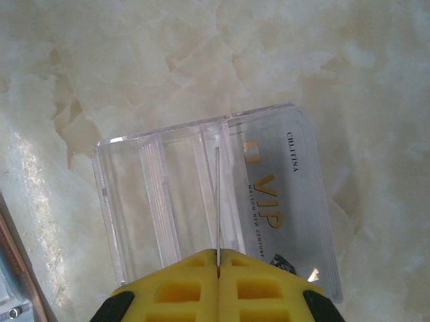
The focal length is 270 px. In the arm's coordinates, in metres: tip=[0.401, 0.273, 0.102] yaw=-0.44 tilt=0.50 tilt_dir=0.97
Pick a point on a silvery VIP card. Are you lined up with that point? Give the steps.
Silvery VIP card: at (275, 201)
Spot straight below the gripper: (204, 220)
Offset right in the picture ≈ 0.032 m
Offset up in the picture ≈ 0.018 m
Picture right, in the arm's axes = (cos(yaw), sin(yaw)) = (cos(-0.44), sin(-0.44)) = (0.905, -0.426)
Picture up, in the arm's axes = (-sin(yaw), cos(yaw)) = (0.426, 0.905)
Move = offset right * picture right + offset up * picture up = 0.032 * (0.905, -0.426) + 0.018 * (0.426, 0.905) = (0.037, 0.003) m
New position = tip + move = (0.401, 0.273) + (0.037, 0.003) = (0.438, 0.276) m
Distance to move = sqrt(0.037^2 + 0.003^2) = 0.037 m
Lined up (within 0.02 m)? 0.037 >= 0.02, so no
